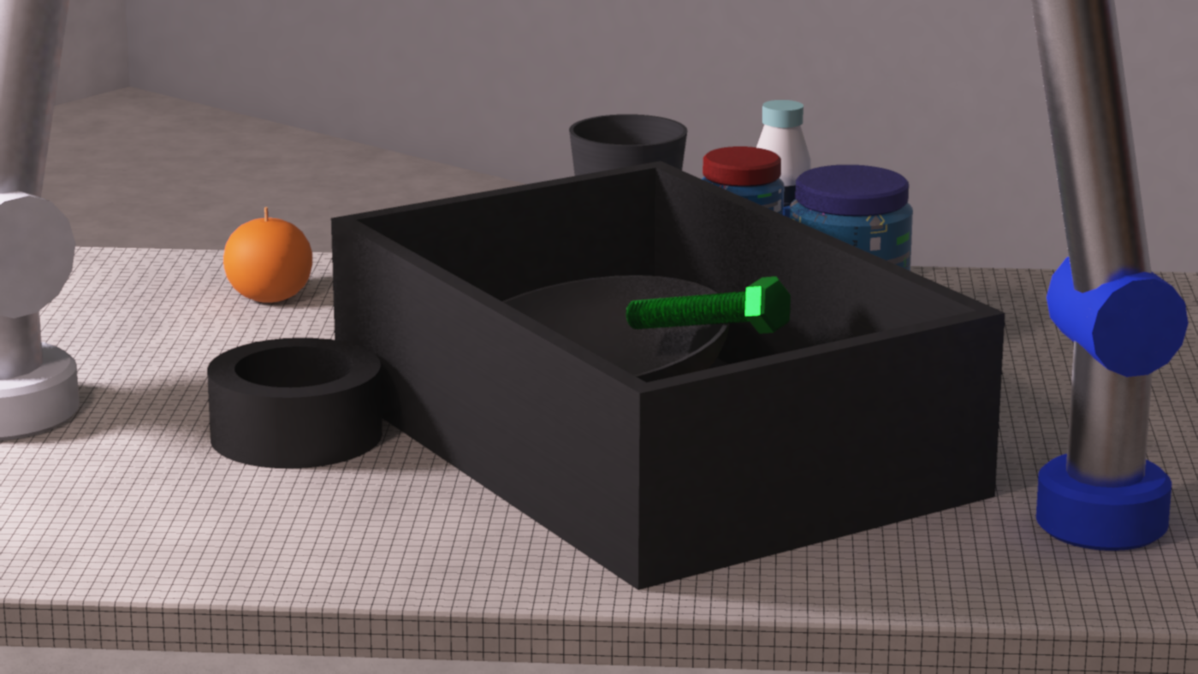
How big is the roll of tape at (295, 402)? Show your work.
Actual size ≈ 10.8 cm
Edge pixels: (209, 405), (381, 400)
Apparent size = sqrt((381 - 209)^2 + (405 - 400)^2) = 172 px
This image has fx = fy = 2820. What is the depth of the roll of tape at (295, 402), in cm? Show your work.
Distance = focal length * actual size / apparent size = 2820 * 10.8 / 172 = 177.1 cm
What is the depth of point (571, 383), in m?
1.630
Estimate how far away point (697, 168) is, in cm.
493.9
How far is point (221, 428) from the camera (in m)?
1.787
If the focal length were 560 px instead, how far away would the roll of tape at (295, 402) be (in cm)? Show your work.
Distance = focal length * actual size / apparent size = 560 * 10.8 / 172 = 35.2 cm
